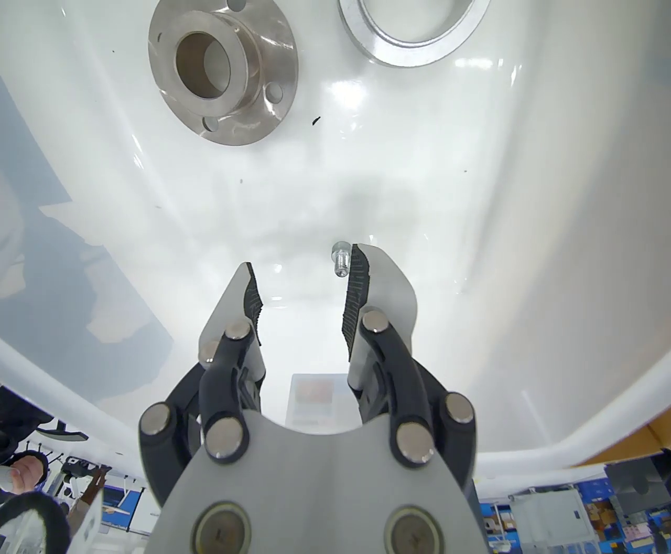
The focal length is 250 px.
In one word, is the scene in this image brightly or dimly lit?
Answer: Brightly
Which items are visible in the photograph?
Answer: The photograph shows a flanged metal part with holes, a metal ring, a small bolt and a two-jaw gripper above a glossy white surface, with a cluttered room at the lower edges.
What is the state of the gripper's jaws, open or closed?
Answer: The jaws are open.
Camera-to-small bolt near x=340, y=257 range, in mm? Roughly is fine.
Answer: 144
